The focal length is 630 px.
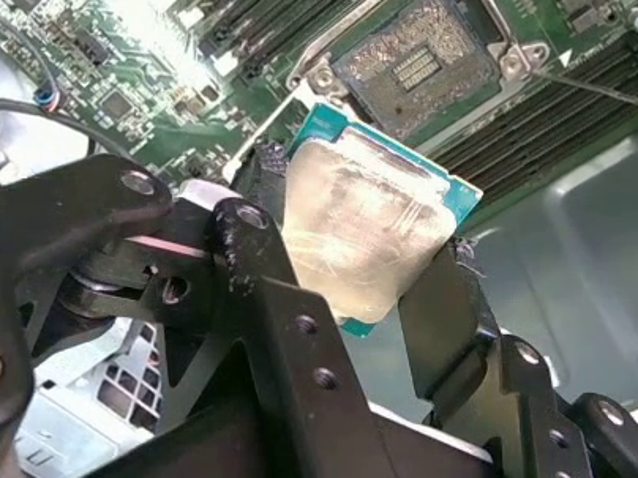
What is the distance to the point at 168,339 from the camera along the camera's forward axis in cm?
10.9

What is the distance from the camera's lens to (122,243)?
0.323 ft

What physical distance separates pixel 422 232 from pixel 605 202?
0.18 metres

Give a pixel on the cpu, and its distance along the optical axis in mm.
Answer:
[364,223], 145 mm

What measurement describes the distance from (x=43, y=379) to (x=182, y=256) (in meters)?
0.22

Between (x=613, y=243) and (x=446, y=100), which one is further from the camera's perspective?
(x=446, y=100)

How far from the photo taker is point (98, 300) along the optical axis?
0.324ft

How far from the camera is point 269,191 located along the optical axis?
128mm

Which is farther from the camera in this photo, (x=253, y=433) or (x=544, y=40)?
(x=544, y=40)

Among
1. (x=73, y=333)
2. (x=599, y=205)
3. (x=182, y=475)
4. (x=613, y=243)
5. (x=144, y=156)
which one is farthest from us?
(x=144, y=156)

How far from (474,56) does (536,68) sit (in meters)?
0.03

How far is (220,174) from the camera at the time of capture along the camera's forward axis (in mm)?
317

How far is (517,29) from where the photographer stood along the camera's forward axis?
0.906 feet

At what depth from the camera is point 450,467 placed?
3.35 inches

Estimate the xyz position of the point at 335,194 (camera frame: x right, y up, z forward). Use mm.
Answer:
(4, 10, 142)

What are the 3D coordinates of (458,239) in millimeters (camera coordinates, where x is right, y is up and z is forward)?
(34, 0, 152)

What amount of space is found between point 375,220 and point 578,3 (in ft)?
0.59

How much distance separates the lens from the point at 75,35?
0.921 feet
